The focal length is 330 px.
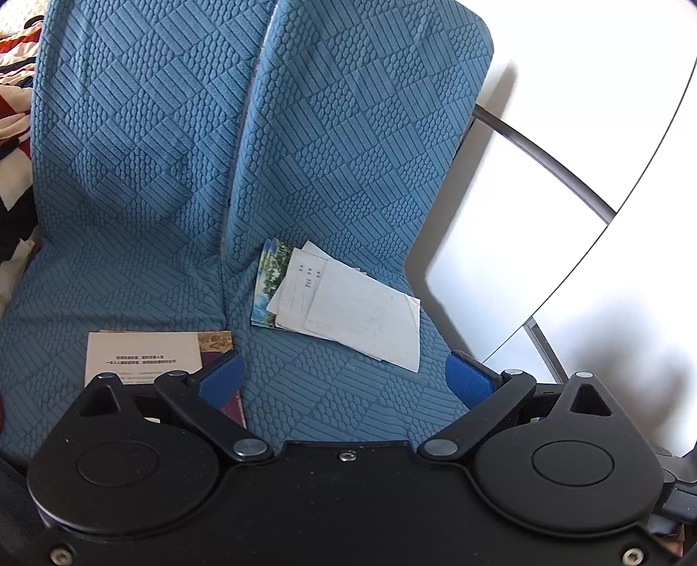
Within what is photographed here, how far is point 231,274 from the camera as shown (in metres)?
0.506

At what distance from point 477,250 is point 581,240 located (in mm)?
227

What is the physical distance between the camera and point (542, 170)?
0.470m

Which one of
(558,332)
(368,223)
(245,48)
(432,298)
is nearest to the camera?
(245,48)

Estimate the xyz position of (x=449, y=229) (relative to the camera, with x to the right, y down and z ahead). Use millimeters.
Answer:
(217, -99, 678)

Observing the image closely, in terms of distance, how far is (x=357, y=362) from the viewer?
0.465 meters

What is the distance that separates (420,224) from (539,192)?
0.234m

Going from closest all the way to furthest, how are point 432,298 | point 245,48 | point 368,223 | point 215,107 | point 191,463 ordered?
point 191,463 < point 245,48 < point 215,107 < point 368,223 < point 432,298

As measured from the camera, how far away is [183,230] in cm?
48.2

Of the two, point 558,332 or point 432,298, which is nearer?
point 558,332

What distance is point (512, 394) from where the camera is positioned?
8.1cm

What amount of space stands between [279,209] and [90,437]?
476mm

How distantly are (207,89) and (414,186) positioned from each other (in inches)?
14.54

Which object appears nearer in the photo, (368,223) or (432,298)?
(368,223)

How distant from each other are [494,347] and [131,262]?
2.153 ft

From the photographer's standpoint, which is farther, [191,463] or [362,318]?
[362,318]

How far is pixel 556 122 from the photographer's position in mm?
430

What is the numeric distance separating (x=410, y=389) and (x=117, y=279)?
47.4cm

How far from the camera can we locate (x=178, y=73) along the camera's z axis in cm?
33.0

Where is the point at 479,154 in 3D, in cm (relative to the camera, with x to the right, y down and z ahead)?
(26.5, -24.3, 59.2)

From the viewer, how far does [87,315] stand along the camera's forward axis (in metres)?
0.332

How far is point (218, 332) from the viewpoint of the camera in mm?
405

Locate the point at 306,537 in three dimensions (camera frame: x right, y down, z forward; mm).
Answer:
(-7, 41, 39)
